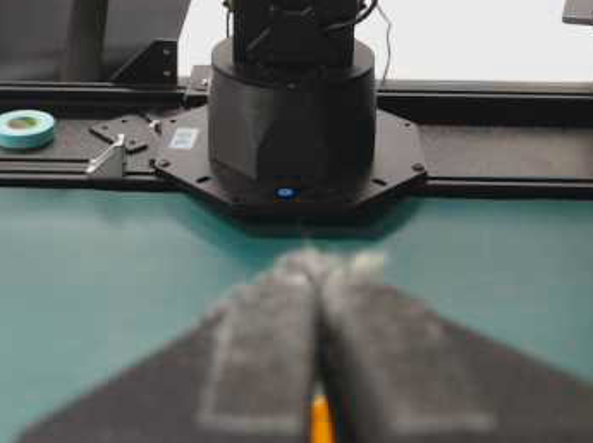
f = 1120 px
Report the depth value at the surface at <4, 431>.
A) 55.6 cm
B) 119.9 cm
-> A
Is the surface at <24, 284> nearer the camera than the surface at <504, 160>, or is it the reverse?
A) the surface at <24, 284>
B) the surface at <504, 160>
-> A
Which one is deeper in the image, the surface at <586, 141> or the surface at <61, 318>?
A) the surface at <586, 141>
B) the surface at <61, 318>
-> A
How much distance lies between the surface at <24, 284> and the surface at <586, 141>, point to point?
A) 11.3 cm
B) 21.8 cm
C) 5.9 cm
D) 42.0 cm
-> D
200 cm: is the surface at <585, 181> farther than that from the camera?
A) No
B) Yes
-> A
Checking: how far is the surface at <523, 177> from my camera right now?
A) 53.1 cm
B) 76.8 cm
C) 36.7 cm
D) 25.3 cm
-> B
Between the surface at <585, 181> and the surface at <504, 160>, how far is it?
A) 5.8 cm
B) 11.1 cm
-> A
